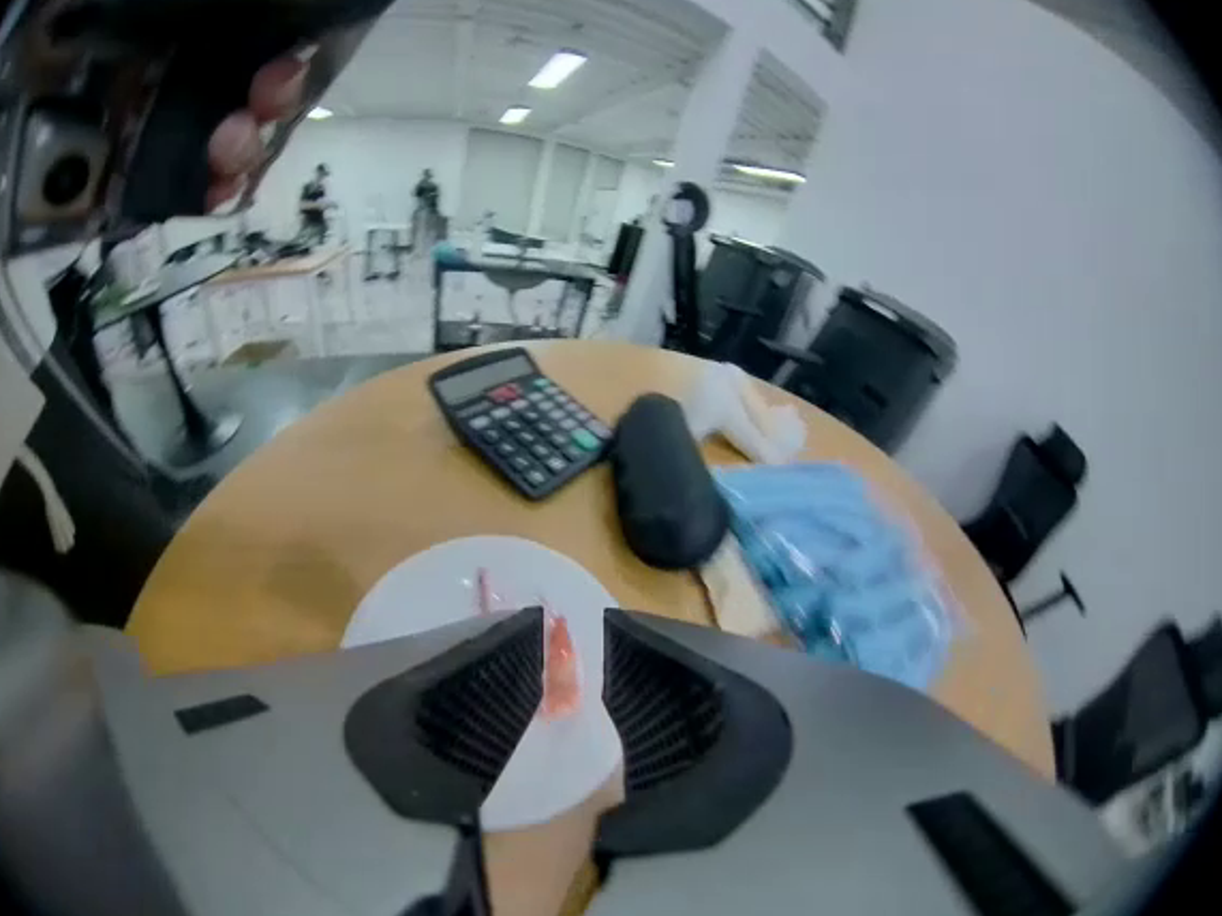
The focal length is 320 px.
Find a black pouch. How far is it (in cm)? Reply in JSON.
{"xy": [673, 510], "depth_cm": 18.1}
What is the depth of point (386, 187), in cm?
284.2
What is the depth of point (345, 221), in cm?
276.6
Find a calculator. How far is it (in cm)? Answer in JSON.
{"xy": [506, 411], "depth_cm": 26.8}
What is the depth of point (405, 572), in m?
0.163
